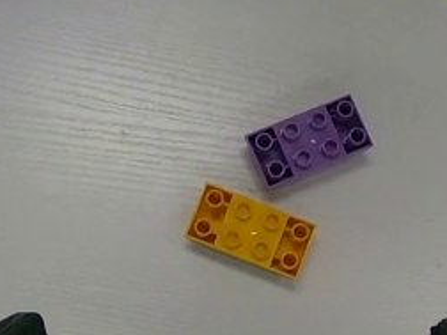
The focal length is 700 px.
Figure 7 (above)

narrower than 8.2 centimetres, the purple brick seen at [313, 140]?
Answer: yes
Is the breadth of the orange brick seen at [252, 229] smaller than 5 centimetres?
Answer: yes
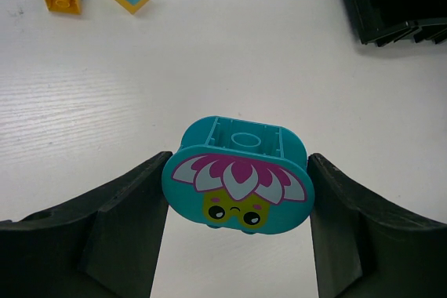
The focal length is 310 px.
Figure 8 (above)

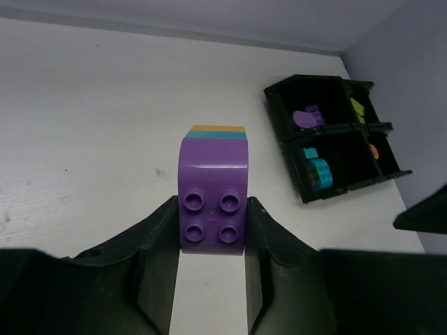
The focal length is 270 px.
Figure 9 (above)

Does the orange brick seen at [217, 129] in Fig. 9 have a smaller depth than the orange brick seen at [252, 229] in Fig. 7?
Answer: yes
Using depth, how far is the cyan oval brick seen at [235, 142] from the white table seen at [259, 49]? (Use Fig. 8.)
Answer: 31.5 centimetres
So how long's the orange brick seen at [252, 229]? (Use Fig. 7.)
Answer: 6.3 centimetres
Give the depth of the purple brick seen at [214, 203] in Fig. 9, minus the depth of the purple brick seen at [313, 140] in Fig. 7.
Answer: -24.4 centimetres
